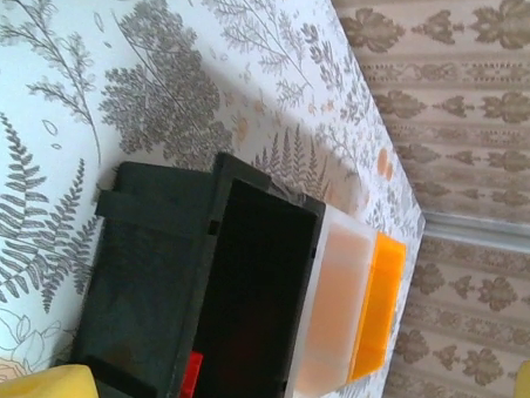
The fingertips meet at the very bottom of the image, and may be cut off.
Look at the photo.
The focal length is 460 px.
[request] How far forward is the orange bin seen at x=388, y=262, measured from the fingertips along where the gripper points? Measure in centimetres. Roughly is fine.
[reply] 37
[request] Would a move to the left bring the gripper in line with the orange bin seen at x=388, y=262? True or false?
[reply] false
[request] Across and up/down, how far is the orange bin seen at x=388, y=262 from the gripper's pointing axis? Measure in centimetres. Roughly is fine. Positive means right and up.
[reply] (10, -20)
